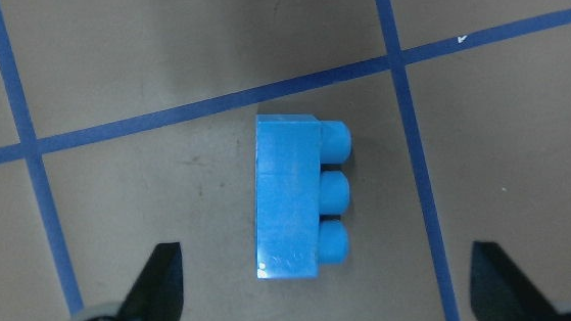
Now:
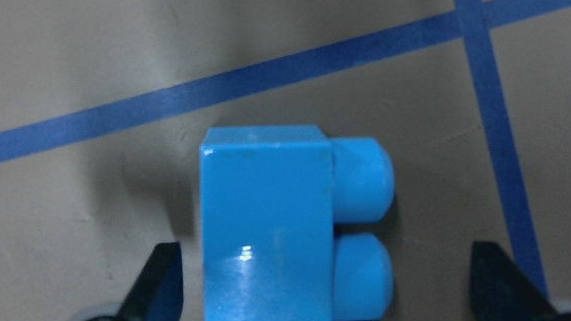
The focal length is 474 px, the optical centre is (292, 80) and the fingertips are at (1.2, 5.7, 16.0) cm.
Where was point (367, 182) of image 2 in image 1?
[337, 142]
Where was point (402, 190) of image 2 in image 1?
[357, 150]
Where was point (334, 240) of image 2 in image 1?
[320, 171]
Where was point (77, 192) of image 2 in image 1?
[188, 147]
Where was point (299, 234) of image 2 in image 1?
[304, 167]
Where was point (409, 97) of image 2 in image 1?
[362, 100]
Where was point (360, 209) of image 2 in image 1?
[333, 156]
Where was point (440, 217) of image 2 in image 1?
[378, 165]
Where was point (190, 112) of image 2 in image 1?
[246, 106]
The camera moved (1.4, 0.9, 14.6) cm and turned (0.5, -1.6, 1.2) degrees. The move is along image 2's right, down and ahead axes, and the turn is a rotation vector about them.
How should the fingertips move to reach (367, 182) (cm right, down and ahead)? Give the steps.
In image 1: (337, 142)
Lens distortion: small
Without the rotation = (337, 142) rotated by (-0.5, 1.6, -1.2) degrees = (352, 145)
Parallax in y = 145 − 182 = -37 px
Pixels from centre = 145 − 80 = 65 px
Depth = (focal length × move down − pixels from centre × move ahead) / parallax = (474 × 0.9 − 65 × 14.6) / (-37) = (426.6 − 949) / (-37) = -522.4 / (-37) = 14.1 cm
Right of the camera = (x − centre x) × depth / focal length = (367 − 292) × 14.1 / 474 = 2.2 cm
Down from the camera = (y − centre y) × depth / focal length = (182 − 80) × 14.1 / 474 = 3.0 cm
From the fingertips = (right, down, depth) − fingertips = (2.2, 3.0, 14.1) − (1.2, 5.7, 16.0) = (1.0, -2.7, -1.9) cm
Between the fingers? no
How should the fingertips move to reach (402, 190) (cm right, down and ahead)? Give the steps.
In image 1: (357, 150)
Lens distortion: small
Without the rotation = (357, 150) rotated by (-0.5, 1.6, -1.2) degrees = (372, 153)
Parallax in y = 153 − 190 = -37 px
Pixels from centre = 153 − 80 = 73 px
Depth = (focal length × move down − pixels from centre × move ahead) / parallax = (474 × 0.9 − 73 × 14.6) / (-37) = (426.6 − 1065.8) / (-37) = -639.2 / (-37) = 17.3 cm
Right of the camera = (x − centre x) × depth / focal length = (402 − 292) × 17.3 / 474 = 4.0 cm
Down from the camera = (y − centre y) × depth / focal length = (190 − 80) × 17.3 / 474 = 4.0 cm
From the fingertips = (right, down, depth) − fingertips = (4.0, 4.0, 17.3) − (1.2, 5.7, 16.0) = (2.8, -1.7, 1.3) cm
Between the fingers? no
